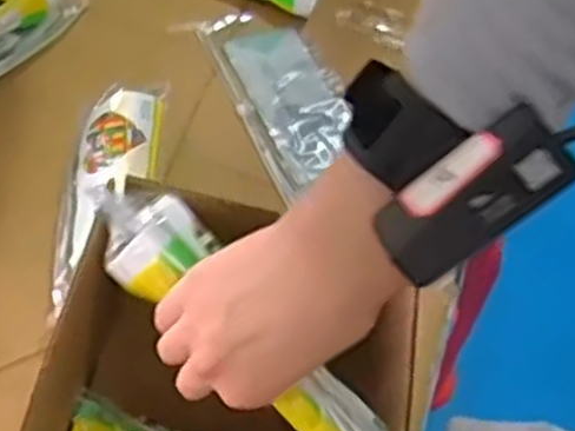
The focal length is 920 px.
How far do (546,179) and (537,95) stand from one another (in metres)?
0.040

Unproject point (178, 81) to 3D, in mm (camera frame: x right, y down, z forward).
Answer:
(-100, -122, 831)

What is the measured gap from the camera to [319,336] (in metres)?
0.414

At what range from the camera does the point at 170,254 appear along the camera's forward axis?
0.472m

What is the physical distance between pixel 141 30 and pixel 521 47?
57.1cm

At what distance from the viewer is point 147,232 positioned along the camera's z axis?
47.3 centimetres

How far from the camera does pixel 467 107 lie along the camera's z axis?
0.359 metres

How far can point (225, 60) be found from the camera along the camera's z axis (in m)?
0.859

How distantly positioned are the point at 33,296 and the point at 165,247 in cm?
25.5

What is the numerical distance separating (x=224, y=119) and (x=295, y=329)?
1.439 feet

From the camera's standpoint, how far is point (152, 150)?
0.738m

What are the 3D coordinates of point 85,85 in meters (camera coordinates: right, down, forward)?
(-0.184, -0.119, 0.819)

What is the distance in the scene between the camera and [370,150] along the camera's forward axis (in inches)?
14.71

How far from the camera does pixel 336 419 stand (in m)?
0.483

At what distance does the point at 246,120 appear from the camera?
827 millimetres

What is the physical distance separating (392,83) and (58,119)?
48.2 cm

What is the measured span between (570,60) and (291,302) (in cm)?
14.7

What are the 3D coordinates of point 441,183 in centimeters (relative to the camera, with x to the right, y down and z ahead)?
(5.3, -1.2, 34.0)
